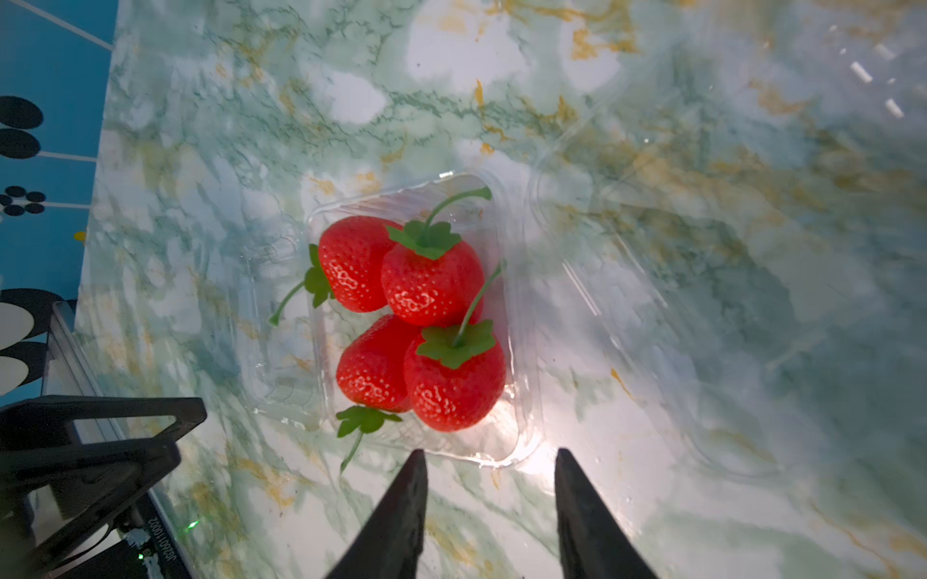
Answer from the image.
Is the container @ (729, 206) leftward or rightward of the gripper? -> right
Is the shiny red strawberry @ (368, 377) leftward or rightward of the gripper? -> left
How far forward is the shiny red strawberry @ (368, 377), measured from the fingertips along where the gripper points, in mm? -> around 36 mm
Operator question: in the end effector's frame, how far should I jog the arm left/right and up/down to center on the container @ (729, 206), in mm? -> 79 mm right, 62 mm up
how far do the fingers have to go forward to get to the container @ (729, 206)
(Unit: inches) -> around 1.7 in
